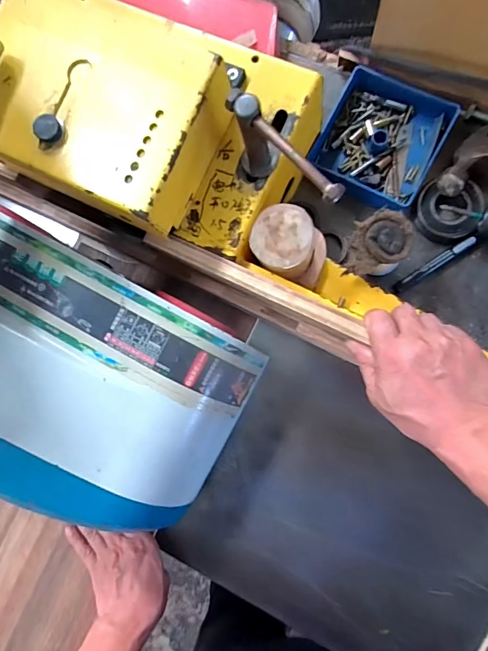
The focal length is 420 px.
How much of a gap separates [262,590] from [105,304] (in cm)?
39.2

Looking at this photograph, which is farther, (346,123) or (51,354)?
(346,123)

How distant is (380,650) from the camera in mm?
498

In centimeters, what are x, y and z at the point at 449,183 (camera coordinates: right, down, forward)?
(23.6, -16.3, 48.5)

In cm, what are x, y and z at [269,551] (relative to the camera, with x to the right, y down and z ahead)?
(3.1, 27.9, 52.1)

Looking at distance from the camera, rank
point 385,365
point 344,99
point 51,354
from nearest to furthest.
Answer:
point 385,365 → point 51,354 → point 344,99

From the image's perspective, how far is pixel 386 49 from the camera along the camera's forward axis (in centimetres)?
50.9

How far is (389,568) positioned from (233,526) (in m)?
0.192

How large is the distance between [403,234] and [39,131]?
0.354 meters

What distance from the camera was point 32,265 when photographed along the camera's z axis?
42.3 cm

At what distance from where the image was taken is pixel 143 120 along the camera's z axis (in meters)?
0.356

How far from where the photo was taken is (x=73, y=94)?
14.57 inches

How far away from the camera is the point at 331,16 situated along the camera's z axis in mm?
1296

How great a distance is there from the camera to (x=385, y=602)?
50.2 cm

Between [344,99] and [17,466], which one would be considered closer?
[17,466]

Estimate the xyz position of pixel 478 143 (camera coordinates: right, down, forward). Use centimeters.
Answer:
(27.7, -21.5, 49.9)

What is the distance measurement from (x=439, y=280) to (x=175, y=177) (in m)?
0.348

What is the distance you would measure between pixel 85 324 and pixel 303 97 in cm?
31.1

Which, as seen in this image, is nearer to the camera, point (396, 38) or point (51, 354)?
point (51, 354)

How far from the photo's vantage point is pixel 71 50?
371mm

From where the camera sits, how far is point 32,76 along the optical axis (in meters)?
0.376

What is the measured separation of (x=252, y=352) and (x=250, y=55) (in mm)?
303

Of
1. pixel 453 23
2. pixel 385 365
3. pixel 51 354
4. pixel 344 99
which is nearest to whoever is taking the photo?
pixel 385 365
